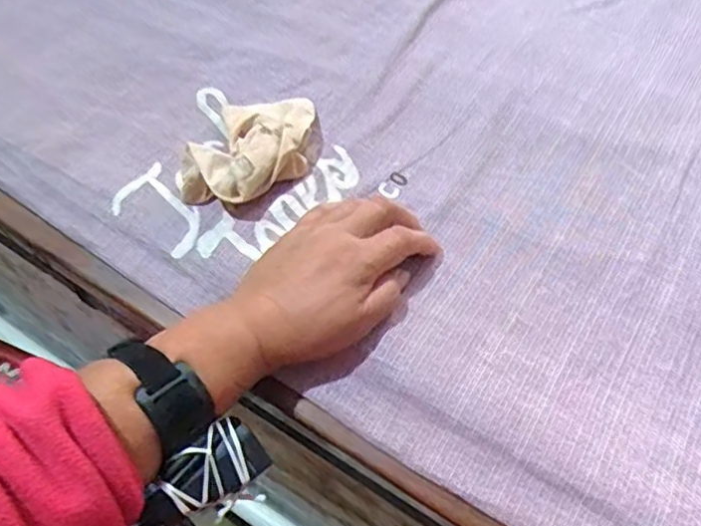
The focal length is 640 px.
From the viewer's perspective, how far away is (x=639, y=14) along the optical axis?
66.4 cm

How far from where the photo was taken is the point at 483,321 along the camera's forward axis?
43.2 cm

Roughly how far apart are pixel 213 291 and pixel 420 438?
17.3 centimetres

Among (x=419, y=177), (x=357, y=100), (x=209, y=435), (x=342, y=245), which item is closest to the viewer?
(x=209, y=435)

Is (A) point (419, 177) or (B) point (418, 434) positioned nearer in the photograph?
(B) point (418, 434)

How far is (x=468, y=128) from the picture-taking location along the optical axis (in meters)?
0.546

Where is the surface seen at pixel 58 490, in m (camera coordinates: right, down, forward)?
(-0.134, 0.104, 0.288)

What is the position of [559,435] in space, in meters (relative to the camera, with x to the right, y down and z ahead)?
(0.126, 0.104, 0.380)

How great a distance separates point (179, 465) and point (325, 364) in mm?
109

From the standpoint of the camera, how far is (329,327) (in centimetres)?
38.6

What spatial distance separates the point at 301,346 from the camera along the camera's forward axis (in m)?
0.388

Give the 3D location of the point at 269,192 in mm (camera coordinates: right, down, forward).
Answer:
(-61, -52, 484)

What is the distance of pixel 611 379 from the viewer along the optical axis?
0.412m

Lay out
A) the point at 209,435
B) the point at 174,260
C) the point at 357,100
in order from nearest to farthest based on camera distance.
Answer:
the point at 209,435 < the point at 174,260 < the point at 357,100

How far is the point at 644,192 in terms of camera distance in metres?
0.508

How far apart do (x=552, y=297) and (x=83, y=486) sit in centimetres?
31.9

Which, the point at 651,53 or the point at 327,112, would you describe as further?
the point at 651,53

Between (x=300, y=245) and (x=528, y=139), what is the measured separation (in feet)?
0.765

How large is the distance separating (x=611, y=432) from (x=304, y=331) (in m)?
0.197

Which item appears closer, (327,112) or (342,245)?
(342,245)

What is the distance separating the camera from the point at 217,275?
1.483 feet

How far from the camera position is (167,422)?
1.135ft

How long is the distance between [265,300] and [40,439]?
0.146 metres
